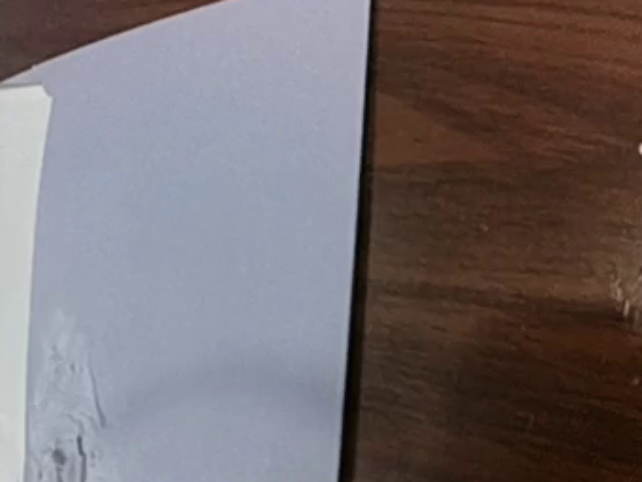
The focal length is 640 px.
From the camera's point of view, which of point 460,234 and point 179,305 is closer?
point 460,234

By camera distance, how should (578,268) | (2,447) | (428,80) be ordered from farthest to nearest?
1. (2,447)
2. (428,80)
3. (578,268)

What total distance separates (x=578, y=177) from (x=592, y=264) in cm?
1.5

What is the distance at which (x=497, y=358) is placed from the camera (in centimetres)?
9.9

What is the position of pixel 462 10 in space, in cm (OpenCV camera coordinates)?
(2.7, -4.5, 11.6)

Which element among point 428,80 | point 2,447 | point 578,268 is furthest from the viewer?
point 2,447

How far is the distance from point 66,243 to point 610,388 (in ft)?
0.415

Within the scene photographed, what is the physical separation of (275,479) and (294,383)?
0.72 inches

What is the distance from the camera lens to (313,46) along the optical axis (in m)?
0.130

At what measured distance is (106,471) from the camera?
13.0cm

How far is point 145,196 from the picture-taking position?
0.142 meters

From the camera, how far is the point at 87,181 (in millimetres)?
153

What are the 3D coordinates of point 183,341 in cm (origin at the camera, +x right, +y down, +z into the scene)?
(-2.8, 2.0, 12.8)

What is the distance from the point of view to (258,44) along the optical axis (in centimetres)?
13.7

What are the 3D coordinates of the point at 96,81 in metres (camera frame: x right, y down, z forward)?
(-0.060, -0.044, 0.162)

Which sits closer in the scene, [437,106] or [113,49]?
[437,106]

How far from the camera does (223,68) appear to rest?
0.461 ft

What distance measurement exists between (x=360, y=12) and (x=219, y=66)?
0.115 feet

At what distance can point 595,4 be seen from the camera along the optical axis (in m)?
0.104

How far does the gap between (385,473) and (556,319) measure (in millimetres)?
39

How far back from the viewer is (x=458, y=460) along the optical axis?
9.8cm

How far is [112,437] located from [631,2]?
5.39 inches

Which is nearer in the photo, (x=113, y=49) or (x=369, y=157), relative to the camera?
(x=369, y=157)
